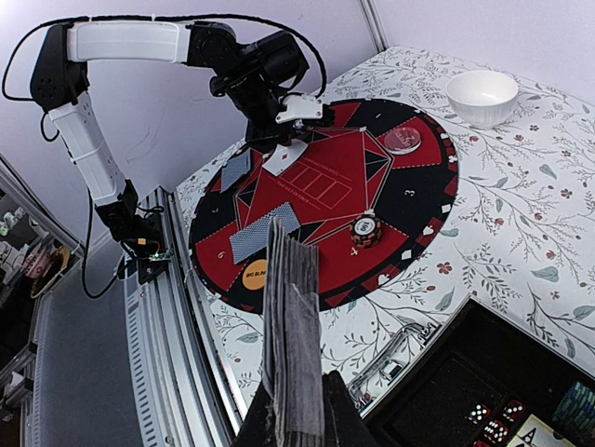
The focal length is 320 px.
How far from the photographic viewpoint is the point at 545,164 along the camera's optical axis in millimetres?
343

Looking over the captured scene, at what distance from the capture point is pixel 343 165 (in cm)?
51.2

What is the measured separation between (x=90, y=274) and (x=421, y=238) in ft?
2.414

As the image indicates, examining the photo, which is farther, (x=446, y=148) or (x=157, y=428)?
(x=446, y=148)

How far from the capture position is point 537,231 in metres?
0.298

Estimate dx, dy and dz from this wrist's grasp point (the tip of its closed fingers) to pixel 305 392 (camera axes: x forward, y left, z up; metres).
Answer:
(-0.017, 0.000, 0.007)

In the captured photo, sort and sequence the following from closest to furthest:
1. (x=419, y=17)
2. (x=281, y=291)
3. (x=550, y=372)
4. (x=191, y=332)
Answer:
1. (x=281, y=291)
2. (x=550, y=372)
3. (x=191, y=332)
4. (x=419, y=17)

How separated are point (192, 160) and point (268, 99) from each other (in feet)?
1.288

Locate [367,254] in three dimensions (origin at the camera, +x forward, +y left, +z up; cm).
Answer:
(38.5, -8.5, -4.0)

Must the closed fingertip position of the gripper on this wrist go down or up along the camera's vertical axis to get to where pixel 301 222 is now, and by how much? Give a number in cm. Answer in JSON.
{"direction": "up", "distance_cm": 5.2}

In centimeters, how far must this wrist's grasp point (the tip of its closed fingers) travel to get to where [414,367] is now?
20.0

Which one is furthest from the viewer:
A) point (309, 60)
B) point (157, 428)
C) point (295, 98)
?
point (309, 60)

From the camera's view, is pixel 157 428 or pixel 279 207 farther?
pixel 279 207

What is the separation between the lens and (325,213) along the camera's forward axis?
46.0cm

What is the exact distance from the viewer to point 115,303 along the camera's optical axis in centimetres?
54.1

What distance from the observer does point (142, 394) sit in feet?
1.242

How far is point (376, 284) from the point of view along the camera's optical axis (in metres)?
0.353

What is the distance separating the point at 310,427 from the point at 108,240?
0.826 m

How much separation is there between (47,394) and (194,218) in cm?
52.0

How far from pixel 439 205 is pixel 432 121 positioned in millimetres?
189

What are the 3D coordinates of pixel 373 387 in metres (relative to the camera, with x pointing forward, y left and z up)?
(0.280, -0.074, -0.164)

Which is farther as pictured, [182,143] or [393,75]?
[182,143]

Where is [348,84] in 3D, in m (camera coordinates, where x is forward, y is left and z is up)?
(0.702, -0.117, 0.327)

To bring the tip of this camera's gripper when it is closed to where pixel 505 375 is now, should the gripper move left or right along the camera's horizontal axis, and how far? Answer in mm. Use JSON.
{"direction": "right", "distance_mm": 181}

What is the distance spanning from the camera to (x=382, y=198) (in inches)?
16.99

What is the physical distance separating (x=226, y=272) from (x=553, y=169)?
499mm

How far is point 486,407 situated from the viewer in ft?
0.682
